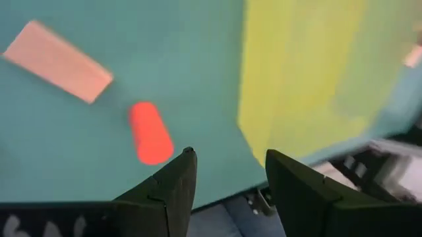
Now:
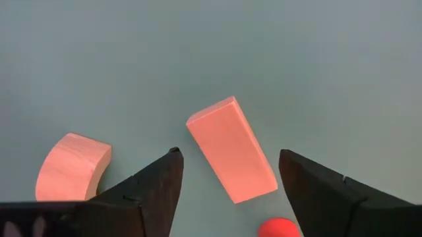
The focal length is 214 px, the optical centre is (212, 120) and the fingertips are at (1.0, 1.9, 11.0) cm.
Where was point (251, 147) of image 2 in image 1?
[69, 53]
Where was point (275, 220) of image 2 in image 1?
[137, 105]
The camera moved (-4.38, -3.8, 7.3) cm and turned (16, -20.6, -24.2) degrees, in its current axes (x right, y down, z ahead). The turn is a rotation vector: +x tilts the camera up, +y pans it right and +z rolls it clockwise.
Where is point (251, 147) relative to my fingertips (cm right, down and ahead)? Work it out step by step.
In image 1: (69, 53)
Lens distortion: small
Without the rotation = (69, 53) rotated by (-16, 20.6, 24.2) degrees = (186, 90)
Shift in x = 186 - 251 = -65 px
Pixels from centre = 186 - 212 = -26 px
Depth = (focal length × move right - pixels from centre × move ahead) / shift = (214 × (-4.38) - (-26) × 7.3) / (-65) = (-937.32 - (-189.8)) / (-65) = -747.52 / (-65) = 11.5 cm
Right of the camera = (x - centre x) × depth / focal length = (251 - 212) × 11.5 / 214 = 2.1 cm
Down from the camera = (y - centre y) × depth / focal length = (147 - 120) × 11.5 / 214 = 1.5 cm
From the fingertips = (right, down, depth) - fingertips = (2.1, 1.5, 11.5) - (1.0, 1.9, 11.0) = (1.1, -0.4, 0.5) cm
Between the fingers? maybe
